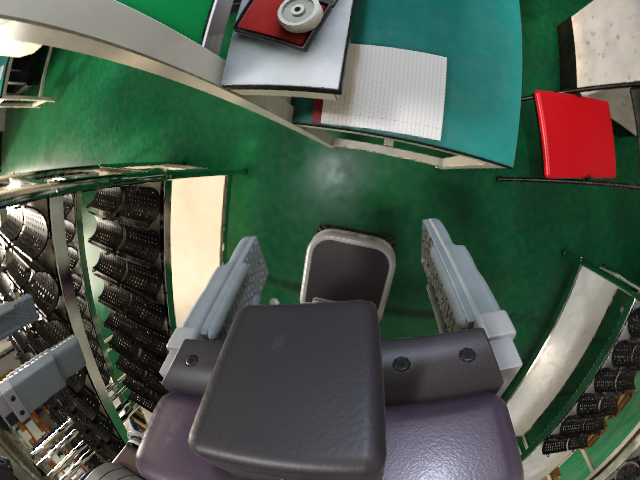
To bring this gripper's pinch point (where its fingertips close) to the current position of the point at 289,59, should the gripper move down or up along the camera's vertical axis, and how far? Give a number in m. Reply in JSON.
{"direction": "up", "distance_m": 0.224}

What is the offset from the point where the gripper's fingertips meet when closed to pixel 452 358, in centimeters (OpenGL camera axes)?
(2.2, -2.6, 9.8)

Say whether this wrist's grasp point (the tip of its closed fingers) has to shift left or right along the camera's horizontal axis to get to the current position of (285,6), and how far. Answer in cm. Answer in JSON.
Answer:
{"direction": "left", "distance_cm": 5.2}

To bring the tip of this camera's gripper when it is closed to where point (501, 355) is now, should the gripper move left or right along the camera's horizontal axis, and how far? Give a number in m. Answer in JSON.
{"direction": "right", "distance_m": 0.043}

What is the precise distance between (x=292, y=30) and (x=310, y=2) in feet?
0.139

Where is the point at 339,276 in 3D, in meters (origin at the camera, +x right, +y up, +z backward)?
(0.087, -0.163, -1.206)

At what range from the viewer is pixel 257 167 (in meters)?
1.414

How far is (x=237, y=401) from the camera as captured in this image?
3.8 centimetres

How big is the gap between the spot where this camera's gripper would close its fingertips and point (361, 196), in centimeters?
122.2

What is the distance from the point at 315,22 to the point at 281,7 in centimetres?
4.7

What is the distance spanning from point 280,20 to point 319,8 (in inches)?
1.82

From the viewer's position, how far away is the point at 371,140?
1264 millimetres

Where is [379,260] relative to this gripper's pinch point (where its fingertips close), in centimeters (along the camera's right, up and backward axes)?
(24.4, -8.3, -99.4)

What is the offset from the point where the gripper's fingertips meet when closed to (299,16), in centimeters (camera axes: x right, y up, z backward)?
(-3.5, 25.8, -7.8)

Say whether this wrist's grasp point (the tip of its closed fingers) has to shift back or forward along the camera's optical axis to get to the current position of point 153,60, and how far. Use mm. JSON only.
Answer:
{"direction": "forward", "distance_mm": 29}

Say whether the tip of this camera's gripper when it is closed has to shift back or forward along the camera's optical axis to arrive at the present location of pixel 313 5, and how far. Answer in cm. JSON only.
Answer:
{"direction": "forward", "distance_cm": 7.2}

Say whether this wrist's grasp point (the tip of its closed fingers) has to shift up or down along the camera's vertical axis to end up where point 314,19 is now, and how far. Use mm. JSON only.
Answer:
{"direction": "up", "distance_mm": 248}

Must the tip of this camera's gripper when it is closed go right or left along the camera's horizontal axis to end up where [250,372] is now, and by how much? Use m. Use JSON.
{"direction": "left", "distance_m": 0.024}

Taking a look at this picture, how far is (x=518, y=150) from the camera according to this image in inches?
43.49

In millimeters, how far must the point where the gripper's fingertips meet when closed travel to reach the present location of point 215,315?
81
